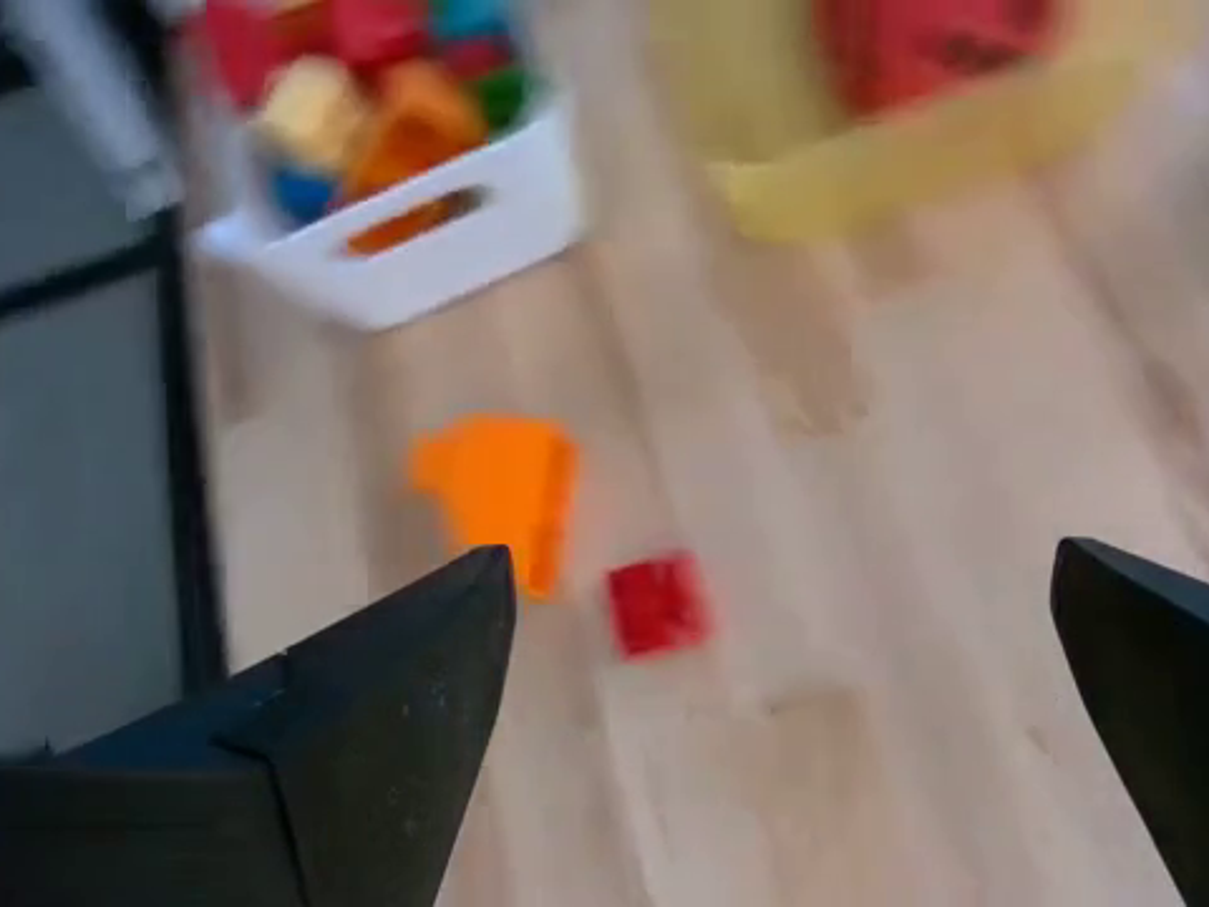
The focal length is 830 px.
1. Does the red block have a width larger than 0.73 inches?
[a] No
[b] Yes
b
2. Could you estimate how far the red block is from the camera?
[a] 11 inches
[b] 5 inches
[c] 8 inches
a
